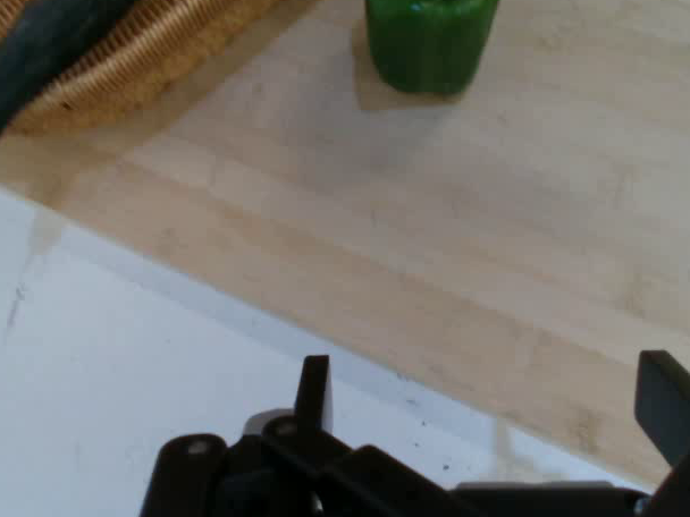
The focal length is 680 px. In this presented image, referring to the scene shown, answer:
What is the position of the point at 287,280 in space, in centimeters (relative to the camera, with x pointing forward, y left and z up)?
(36.7, 3.1, -1.2)

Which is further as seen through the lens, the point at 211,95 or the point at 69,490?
the point at 211,95

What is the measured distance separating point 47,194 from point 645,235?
0.333 metres

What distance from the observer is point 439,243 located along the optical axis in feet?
1.168

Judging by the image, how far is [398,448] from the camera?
332 mm

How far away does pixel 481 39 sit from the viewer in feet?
1.073

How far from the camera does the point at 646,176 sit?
0.344 meters

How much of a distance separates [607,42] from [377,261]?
0.170 m

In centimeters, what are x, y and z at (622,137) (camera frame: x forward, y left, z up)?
(35.2, -14.2, 6.2)

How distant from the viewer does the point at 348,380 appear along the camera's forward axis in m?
0.346

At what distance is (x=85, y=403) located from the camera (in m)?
0.371

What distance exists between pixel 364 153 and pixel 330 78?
0.171ft

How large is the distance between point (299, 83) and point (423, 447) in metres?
0.215

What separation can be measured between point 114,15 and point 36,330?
0.177m

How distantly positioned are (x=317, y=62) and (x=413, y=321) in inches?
6.45

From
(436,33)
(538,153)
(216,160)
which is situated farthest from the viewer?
(216,160)

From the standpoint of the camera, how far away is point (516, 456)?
320mm

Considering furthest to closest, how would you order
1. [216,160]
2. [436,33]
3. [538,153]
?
[216,160] > [538,153] > [436,33]

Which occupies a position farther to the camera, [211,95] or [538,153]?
[211,95]

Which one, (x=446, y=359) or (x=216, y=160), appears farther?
(x=216, y=160)

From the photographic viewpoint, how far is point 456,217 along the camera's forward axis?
0.358 metres

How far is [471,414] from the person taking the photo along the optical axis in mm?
329

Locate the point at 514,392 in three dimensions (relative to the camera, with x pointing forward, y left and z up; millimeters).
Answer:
(328, -81, -64)
